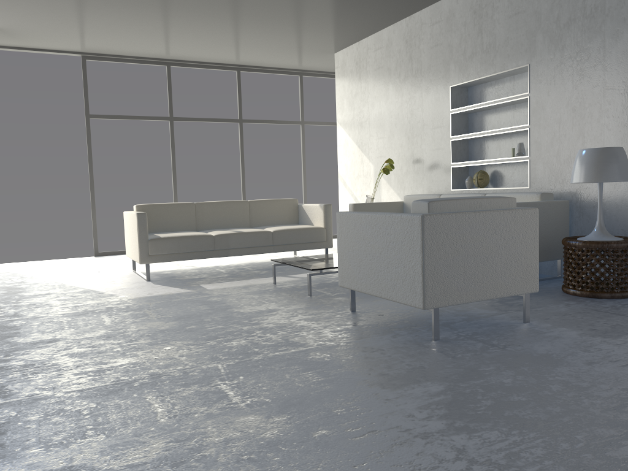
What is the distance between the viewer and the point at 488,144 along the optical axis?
506cm

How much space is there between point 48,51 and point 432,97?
4.51 m

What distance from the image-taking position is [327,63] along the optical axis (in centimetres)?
758

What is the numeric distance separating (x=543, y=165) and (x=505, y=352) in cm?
243

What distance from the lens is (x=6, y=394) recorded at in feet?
6.64

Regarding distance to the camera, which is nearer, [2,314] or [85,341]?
[85,341]

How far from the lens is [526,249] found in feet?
9.03

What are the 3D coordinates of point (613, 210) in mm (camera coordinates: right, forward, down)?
(2077, 3771, -172)

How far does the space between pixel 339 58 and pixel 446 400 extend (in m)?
5.85

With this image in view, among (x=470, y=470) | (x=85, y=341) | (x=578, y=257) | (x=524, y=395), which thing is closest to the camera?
(x=470, y=470)

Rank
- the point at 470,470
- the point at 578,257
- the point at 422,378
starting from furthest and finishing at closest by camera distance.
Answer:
the point at 578,257
the point at 422,378
the point at 470,470

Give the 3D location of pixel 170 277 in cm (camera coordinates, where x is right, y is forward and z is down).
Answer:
(-127, 484, 37)

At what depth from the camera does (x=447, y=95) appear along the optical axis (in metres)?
5.20

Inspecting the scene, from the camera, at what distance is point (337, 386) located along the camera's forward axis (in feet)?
6.51

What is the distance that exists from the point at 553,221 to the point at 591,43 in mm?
1277

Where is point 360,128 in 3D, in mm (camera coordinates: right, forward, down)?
(570, 6607, -1300)

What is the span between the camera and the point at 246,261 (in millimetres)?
5820

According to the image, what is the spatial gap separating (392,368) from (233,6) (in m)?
4.19

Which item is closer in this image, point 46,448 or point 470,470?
point 470,470

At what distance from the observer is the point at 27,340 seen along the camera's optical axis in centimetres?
281

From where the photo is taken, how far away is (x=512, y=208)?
2723 millimetres

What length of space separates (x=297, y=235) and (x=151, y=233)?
4.47 feet

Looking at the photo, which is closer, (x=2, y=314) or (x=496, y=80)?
(x=2, y=314)
